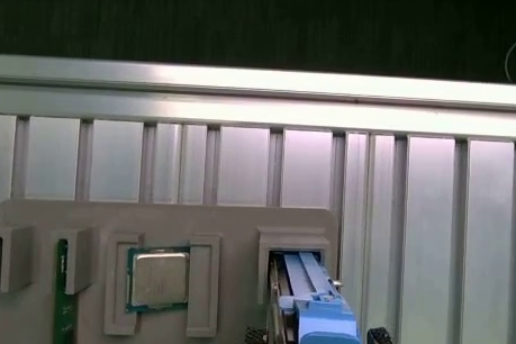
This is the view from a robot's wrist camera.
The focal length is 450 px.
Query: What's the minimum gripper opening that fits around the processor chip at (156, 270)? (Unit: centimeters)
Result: My estimate is 3.3 centimeters.
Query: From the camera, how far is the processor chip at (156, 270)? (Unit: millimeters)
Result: I'd estimate 257 millimeters.
